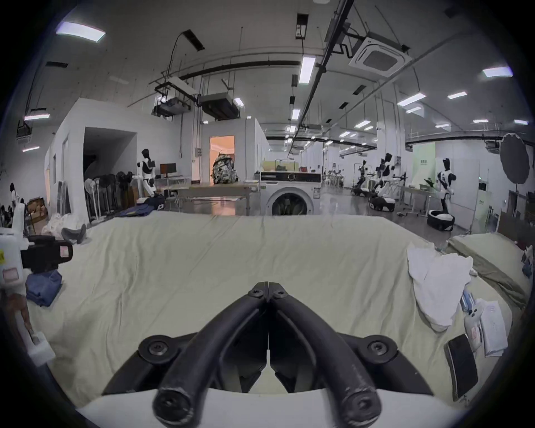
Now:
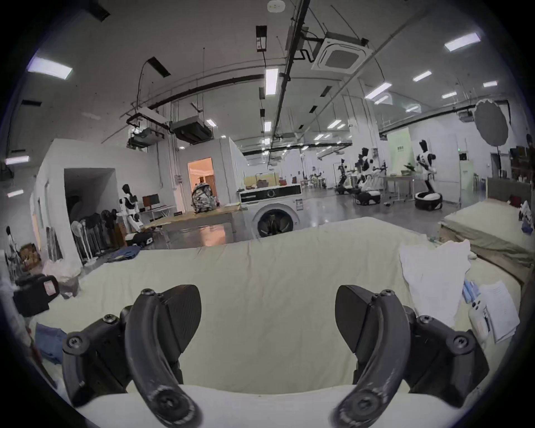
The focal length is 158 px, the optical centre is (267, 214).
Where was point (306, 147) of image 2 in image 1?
[330, 142]
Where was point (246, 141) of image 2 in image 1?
[271, 126]
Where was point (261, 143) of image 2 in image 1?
[285, 130]
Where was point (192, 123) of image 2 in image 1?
[221, 99]
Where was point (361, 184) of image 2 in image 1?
[378, 189]
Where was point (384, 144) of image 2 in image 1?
[408, 154]
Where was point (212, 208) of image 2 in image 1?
[231, 181]
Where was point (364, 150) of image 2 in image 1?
[388, 155]
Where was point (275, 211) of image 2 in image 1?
[291, 195]
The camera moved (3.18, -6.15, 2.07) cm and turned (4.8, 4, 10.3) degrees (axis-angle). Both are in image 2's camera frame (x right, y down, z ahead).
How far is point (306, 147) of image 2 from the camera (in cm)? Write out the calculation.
In image 1: (330, 142)
Lens distortion: too large to triangulate
Depth by eye ~ 716.7 cm
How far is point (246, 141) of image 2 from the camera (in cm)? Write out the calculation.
In image 1: (271, 126)
Lens distortion: too large to triangulate
Depth by eye ~ 801.8 cm
